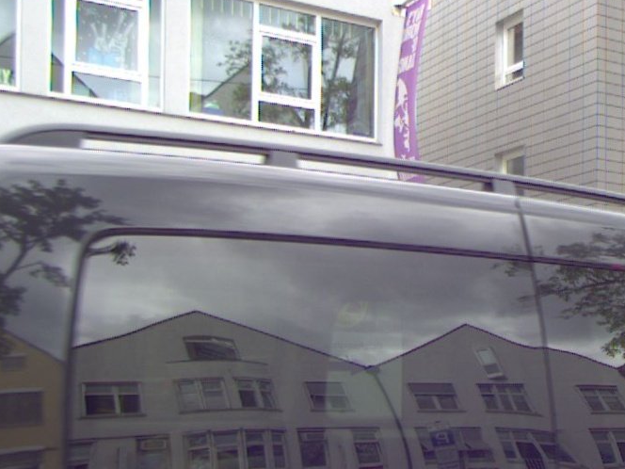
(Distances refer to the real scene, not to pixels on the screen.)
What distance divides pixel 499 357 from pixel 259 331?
90 centimetres

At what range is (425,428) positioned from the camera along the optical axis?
8.89 feet

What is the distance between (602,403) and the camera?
2.10 meters

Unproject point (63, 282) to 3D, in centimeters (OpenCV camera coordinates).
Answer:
(-44, 9, 172)

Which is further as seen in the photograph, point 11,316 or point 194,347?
point 194,347

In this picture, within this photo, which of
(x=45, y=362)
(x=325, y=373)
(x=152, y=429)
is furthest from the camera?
(x=152, y=429)

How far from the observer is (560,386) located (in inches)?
92.9

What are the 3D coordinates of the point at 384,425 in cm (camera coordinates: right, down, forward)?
(23, 58, 286)

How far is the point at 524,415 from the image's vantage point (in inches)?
94.1

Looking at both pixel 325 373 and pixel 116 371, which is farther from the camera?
pixel 325 373

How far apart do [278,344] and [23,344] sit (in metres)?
0.47

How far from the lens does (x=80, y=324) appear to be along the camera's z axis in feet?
5.57

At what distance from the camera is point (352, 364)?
1.91 m

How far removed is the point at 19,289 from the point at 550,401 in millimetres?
1412

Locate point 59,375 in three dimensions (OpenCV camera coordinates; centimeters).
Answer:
(-43, 24, 165)

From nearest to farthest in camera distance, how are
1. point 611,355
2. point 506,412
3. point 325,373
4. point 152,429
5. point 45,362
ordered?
1. point 45,362
2. point 325,373
3. point 611,355
4. point 506,412
5. point 152,429

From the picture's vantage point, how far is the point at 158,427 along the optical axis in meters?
3.01

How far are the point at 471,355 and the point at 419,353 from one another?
6.6 inches

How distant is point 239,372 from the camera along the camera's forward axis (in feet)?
6.04

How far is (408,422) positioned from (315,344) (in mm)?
1090

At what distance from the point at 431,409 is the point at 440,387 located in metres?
0.08

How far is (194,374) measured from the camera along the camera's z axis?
5.70ft
